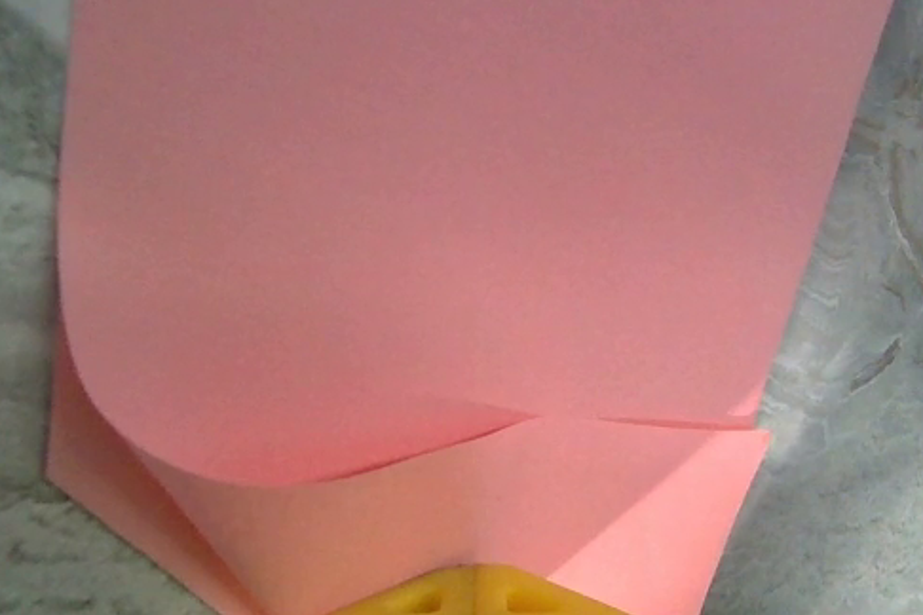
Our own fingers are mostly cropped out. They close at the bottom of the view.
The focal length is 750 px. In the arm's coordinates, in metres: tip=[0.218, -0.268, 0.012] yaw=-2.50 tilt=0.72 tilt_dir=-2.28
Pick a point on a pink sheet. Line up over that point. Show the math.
Pink sheet: at (449, 164)
Spot straight below the gripper: (460, 603)
Offset right in the image ≈ -0.002 m
Offset up in the image ≈ 0.055 m
Image right, in the arm's axes = (cos(yaw), sin(yaw)) = (cos(-2.50), sin(-2.50)) = (-0.801, -0.598)
Image up, in the arm's axes = (-sin(yaw), cos(yaw)) = (0.598, -0.801)
Move = offset right × image right + offset up × image up = -0.002 × (-0.801, -0.598) + 0.055 × (0.598, -0.801) = (0.034, -0.043) m
Target = tip + move = (0.218, -0.268) + (0.034, -0.043) = (0.252, -0.311) m
Distance to move = √(0.034² + (-0.043)²) = 0.055 m
Lined up before the move (within 0.02 m)? 0.055 ≥ 0.02, so no
